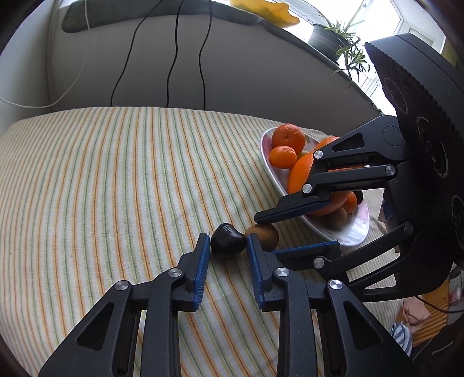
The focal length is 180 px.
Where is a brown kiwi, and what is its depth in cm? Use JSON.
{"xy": [264, 235], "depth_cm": 13.1}
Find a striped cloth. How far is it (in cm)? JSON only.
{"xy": [116, 188], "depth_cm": 13.0}
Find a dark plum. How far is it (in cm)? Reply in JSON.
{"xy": [227, 240], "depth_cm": 12.0}
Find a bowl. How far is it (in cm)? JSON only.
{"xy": [352, 235], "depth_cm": 16.0}
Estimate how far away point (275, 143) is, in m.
0.193
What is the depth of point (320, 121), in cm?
58.2
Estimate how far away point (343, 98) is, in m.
0.505
